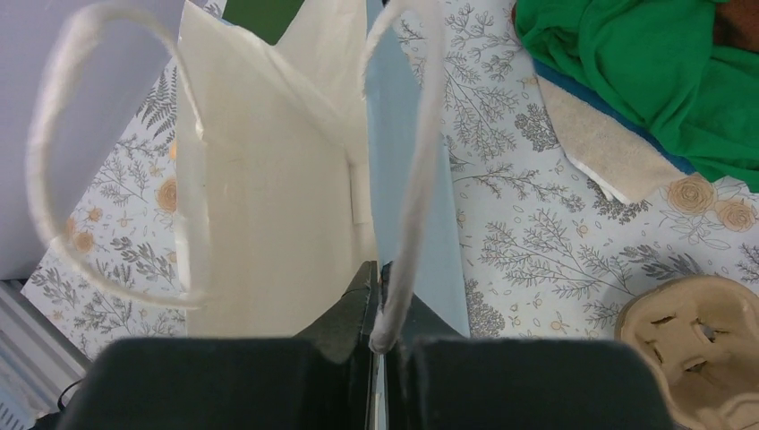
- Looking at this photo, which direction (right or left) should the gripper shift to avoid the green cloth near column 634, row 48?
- Left
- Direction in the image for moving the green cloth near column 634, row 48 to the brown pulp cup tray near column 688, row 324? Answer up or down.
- Down
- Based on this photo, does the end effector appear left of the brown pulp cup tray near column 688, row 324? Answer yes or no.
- Yes
